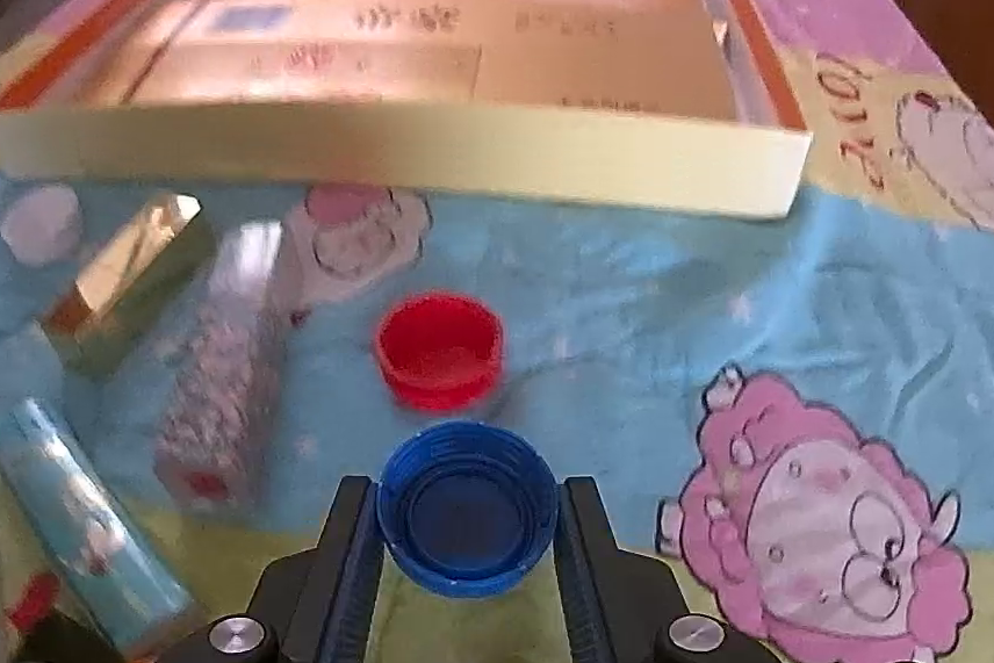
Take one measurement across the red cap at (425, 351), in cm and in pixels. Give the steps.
Physical span ~ 3.1 cm
Edge pixels: (374, 351), (503, 351)
Apparent span = 503 - 374 = 129 px
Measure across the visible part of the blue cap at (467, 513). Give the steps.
Physical span ~ 3.0 cm
Edge pixels: (467, 420), (467, 596)
Apparent span = 596 - 420 = 176 px
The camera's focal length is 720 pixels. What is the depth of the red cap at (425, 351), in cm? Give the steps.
Depth = focal length * physical span / apparent span = 720 * 3.1 / 129 = 17.3 cm
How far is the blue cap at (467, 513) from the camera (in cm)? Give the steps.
Depth = focal length * physical span / apparent span = 720 * 3.0 / 176 = 12.3 cm
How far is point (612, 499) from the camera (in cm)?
15.2
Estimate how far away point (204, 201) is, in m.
0.229
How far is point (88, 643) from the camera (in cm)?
11.4
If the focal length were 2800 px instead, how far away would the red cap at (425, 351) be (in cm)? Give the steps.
Depth = focal length * physical span / apparent span = 2800 * 3.1 / 129 = 67.3 cm
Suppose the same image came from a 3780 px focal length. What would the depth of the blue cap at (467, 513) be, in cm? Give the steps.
Depth = focal length * physical span / apparent span = 3780 * 3.0 / 176 = 64.4 cm
